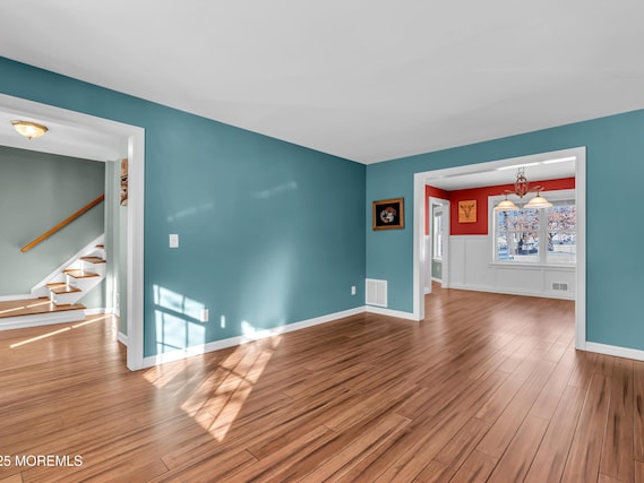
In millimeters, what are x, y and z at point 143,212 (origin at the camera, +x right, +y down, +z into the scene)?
(-1630, -269, 3053)

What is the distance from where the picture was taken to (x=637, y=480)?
1.55 m

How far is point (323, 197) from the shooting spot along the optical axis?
15.7 feet

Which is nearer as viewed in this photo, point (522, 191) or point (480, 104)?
point (480, 104)

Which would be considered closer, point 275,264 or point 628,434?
point 628,434

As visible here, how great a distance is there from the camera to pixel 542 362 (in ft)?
10.1

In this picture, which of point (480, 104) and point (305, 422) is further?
point (480, 104)

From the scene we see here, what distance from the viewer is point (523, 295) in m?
6.96

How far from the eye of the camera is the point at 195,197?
3.41 m

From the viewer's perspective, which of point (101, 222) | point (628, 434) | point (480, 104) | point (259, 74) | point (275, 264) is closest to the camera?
point (628, 434)

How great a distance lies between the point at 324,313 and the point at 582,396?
3.07m

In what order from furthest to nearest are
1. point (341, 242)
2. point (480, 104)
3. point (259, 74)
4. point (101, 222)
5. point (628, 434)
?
1. point (101, 222)
2. point (341, 242)
3. point (480, 104)
4. point (259, 74)
5. point (628, 434)

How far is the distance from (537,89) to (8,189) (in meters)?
7.23

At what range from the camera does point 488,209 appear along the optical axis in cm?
768

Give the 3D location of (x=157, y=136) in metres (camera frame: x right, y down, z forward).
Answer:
(-1.55, -1.00, 3.17)

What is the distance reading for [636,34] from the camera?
201 centimetres

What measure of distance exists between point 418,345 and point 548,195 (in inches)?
209

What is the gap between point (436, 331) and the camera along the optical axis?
417 cm

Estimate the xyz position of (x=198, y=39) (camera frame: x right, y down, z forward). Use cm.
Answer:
(-80, -131, 216)

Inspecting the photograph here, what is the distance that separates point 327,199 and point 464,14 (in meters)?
3.16

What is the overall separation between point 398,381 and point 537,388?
1.08 metres

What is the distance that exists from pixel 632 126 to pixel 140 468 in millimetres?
4849

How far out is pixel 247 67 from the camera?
2495mm
